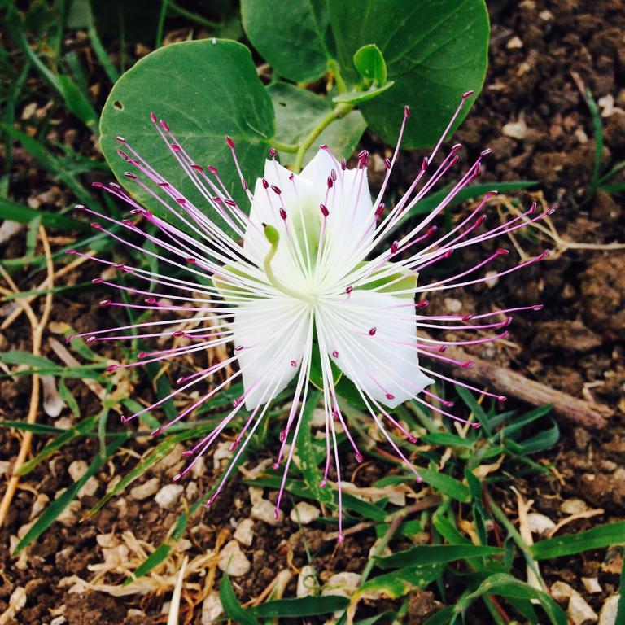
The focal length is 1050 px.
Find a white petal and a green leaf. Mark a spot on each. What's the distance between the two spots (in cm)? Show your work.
White petal: at (376, 350), depth ≈ 16.2 cm
Green leaf: at (191, 115), depth ≈ 17.6 cm
Gap across the image ≈ 4.9 cm
Depth gap = 17.6 - 16.2 = 1.4 cm
Straight-line distance = √(gap across the image² + depth gap²) = √(4.9² + 1.4²) = 5.1 cm
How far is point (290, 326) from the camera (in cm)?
16.5
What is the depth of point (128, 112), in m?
0.172
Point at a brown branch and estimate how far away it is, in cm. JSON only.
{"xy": [531, 391], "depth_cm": 19.3}
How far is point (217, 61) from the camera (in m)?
0.177
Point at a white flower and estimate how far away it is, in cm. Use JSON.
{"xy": [300, 292], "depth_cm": 16.2}
